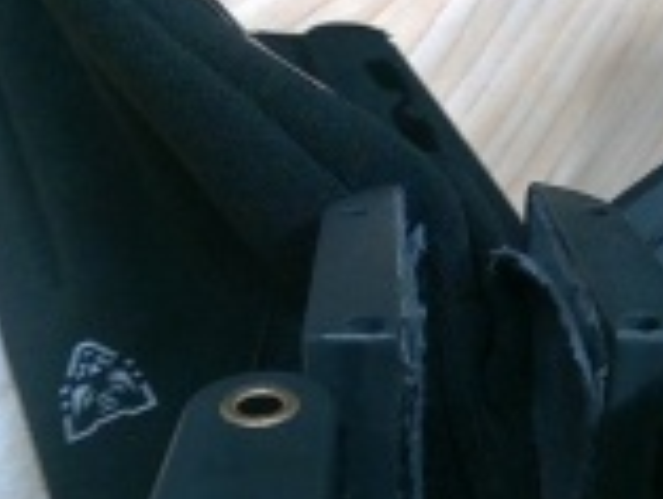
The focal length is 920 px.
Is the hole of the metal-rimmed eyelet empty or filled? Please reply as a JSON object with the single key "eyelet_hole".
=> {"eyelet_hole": "empty"}
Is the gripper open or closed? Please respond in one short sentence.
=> The gripper is open.
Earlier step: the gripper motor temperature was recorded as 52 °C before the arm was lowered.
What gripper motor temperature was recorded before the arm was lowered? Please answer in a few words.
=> 52 °C
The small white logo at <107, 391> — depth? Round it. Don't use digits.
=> Sixteen centimetres
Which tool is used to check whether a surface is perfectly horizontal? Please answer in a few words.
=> A spirit level
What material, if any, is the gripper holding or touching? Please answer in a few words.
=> Dark fabric
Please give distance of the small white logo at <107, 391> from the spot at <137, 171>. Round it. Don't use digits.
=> Four centimetres
